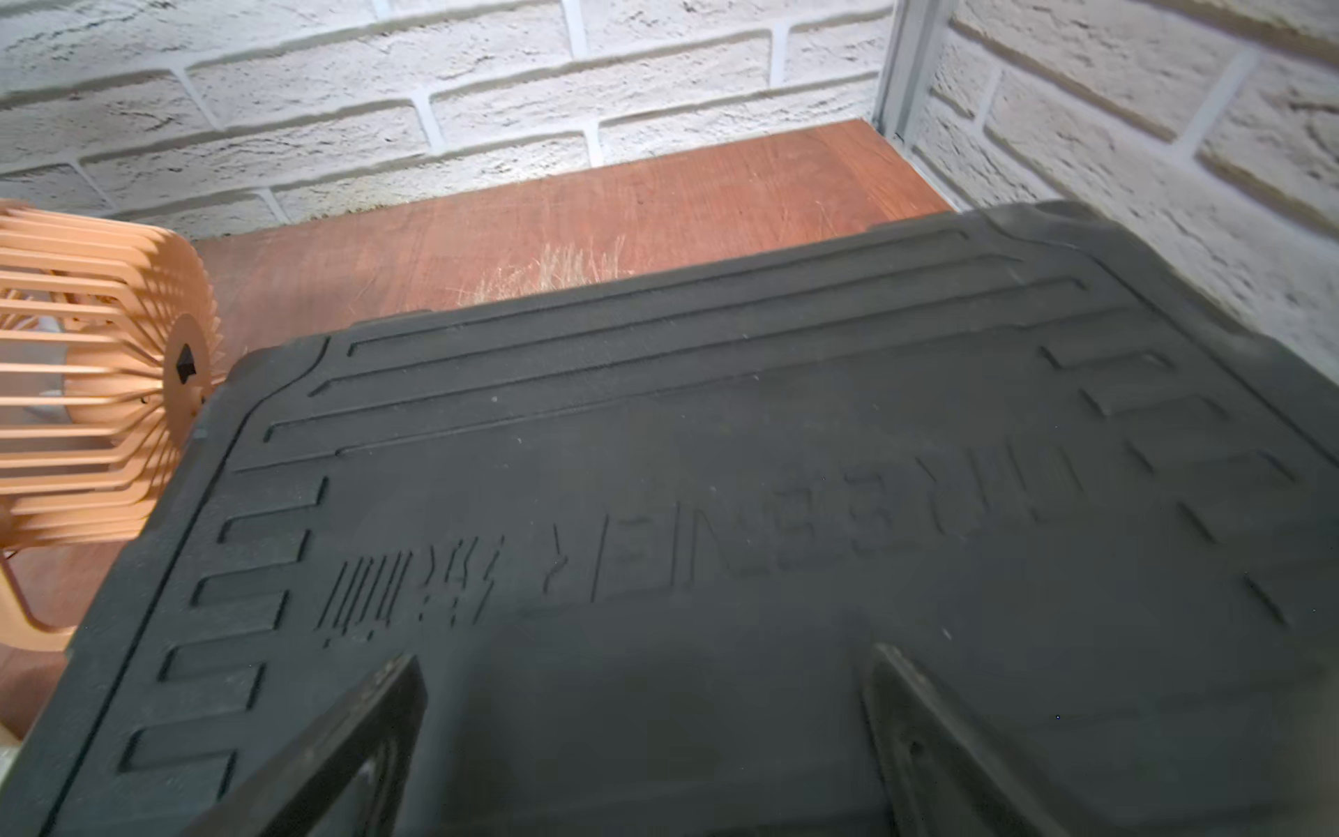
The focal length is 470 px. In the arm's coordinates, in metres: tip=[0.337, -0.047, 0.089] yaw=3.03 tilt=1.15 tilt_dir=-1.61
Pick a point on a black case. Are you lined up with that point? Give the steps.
Black case: pixel (722, 471)
Spot straight below the gripper: (657, 689)
Offset right in the image: about 0.018 m
Offset up in the image: about 0.051 m
Image right, in the arm's axes = (cos(yaw), sin(yaw)) = (cos(3.03), sin(3.03)) = (-0.994, 0.111)
Image up, in the arm's axes = (-sin(yaw), cos(yaw)) = (-0.111, -0.994)
Move = offset right * image right + offset up * image up = 0.018 * (-0.994, 0.111) + 0.051 * (-0.111, -0.994) = (-0.024, -0.049) m
Goal = tip + move = (0.337, -0.047) + (-0.024, -0.049) = (0.313, -0.096) m
Length of the move = sqrt((-0.024)^2 + (-0.049)^2) = 0.055 m
Lined up (within 0.02 m)? 0.055 >= 0.02, so no
